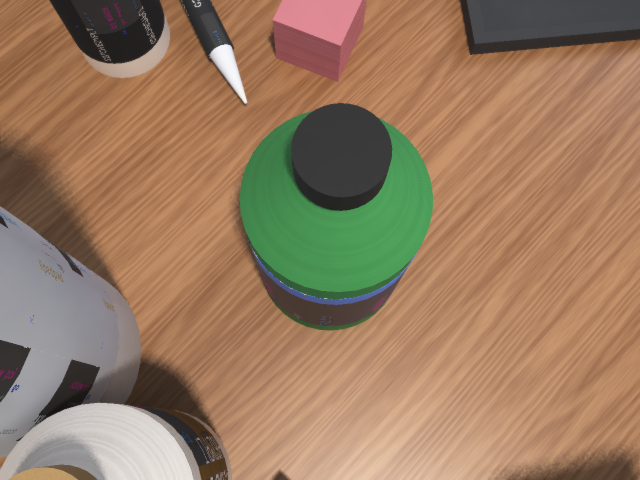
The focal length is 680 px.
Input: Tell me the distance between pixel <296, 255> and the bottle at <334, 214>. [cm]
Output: Approximately 2.3 cm.
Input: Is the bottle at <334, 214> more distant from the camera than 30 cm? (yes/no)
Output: no
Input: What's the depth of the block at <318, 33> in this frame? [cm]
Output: Its depth is about 33.3 cm.
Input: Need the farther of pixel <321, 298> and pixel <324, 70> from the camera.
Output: That would be pixel <324, 70>.
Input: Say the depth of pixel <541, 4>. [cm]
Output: Roughly 37.7 cm from the viewpoint.
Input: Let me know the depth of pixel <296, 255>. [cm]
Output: The camera is 22.9 cm from pixel <296, 255>.
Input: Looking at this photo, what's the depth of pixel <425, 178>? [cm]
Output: Somewhere near 24.3 cm.
